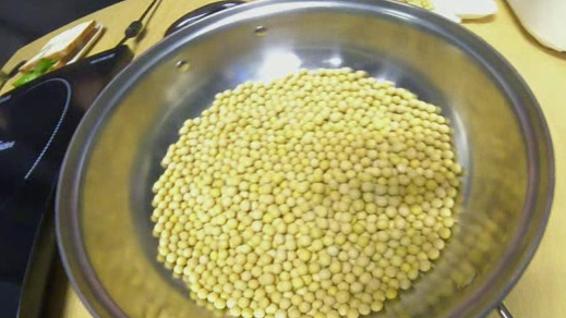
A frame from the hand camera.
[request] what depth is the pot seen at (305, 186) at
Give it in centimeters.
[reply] Close to 19.7 cm.
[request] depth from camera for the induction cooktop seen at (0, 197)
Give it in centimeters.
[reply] The camera is 23.4 cm from the induction cooktop seen at (0, 197).
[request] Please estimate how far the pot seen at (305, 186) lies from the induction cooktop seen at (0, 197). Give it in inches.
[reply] I'd say 9.9 in.
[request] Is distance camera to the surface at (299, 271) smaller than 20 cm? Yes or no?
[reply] Yes.
